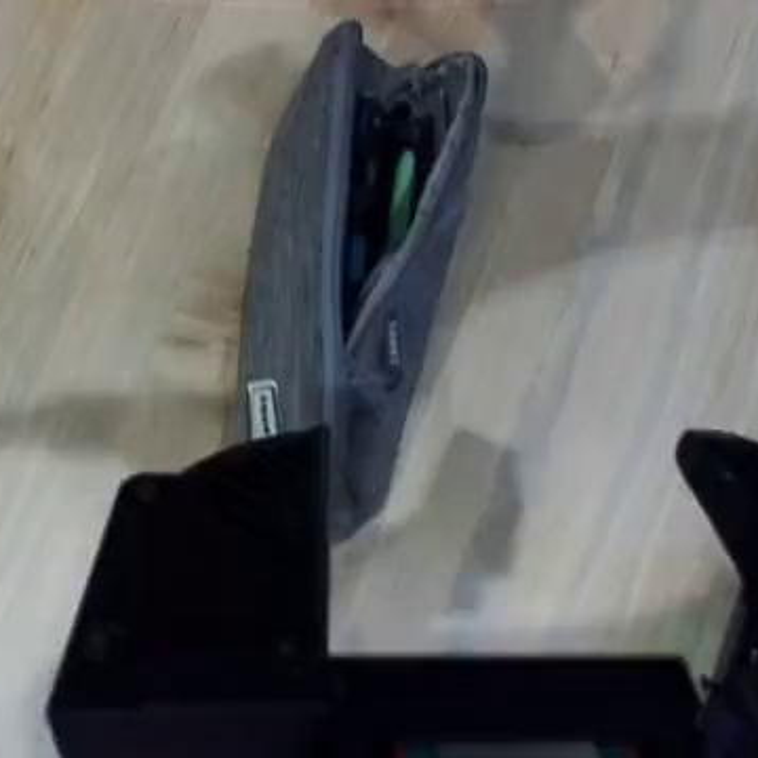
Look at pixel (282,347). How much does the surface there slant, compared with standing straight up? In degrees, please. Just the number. 27
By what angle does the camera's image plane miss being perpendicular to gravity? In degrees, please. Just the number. 14
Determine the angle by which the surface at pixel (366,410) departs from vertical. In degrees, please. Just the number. 33
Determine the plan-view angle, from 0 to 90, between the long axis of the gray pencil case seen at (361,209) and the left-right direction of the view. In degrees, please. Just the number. 80
